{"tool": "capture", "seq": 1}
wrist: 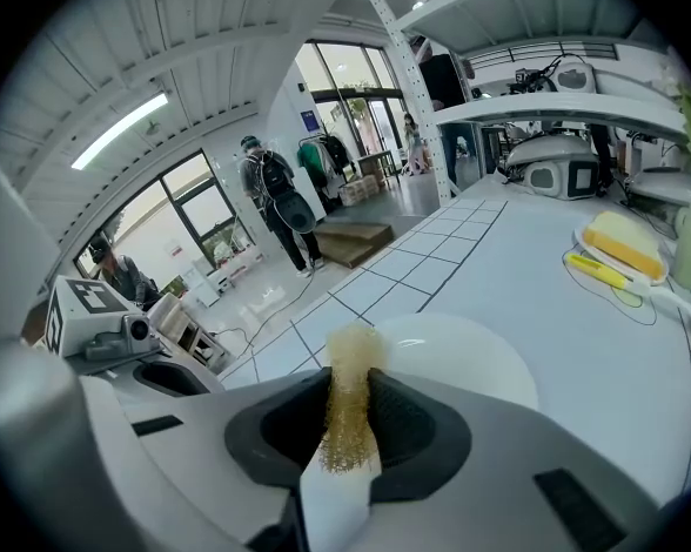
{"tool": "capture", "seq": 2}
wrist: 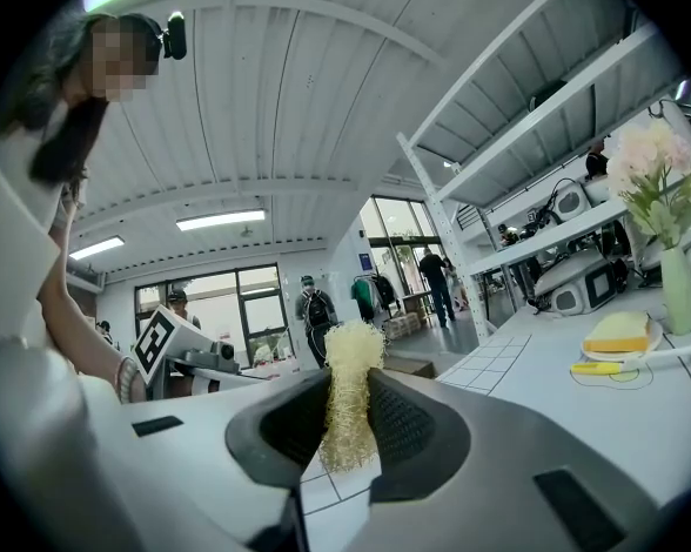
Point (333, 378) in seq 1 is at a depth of 0.094 m.
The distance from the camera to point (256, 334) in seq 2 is 3.373 m.
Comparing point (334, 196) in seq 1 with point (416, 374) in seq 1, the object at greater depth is point (334, 196) in seq 1.
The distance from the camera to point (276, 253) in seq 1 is 3.291 m.
